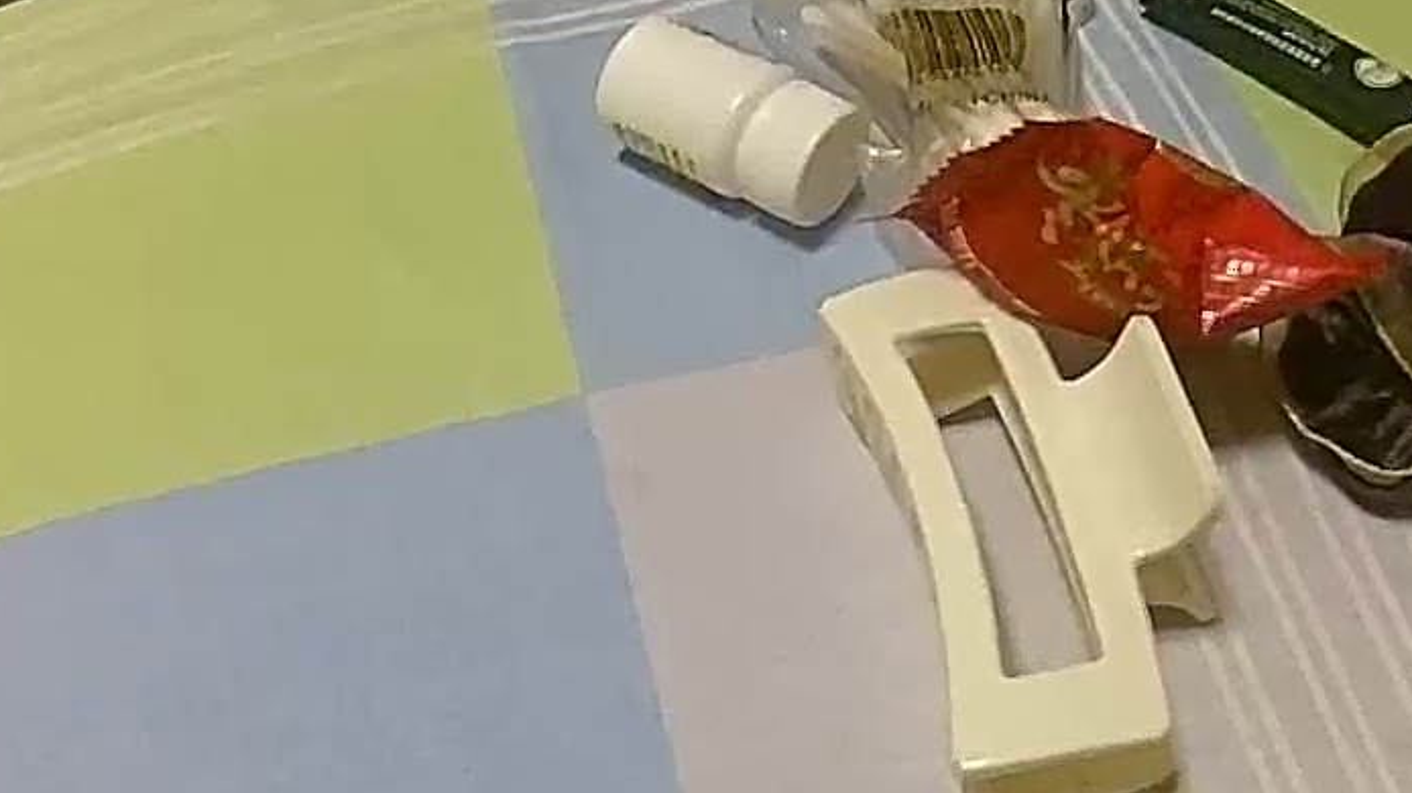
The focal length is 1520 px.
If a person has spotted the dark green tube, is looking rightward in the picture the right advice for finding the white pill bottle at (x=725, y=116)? no
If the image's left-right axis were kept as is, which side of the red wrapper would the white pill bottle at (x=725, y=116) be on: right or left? left
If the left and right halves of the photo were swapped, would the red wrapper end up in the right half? no
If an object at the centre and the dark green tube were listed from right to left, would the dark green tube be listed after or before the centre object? before
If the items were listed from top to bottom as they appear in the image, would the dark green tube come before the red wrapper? yes
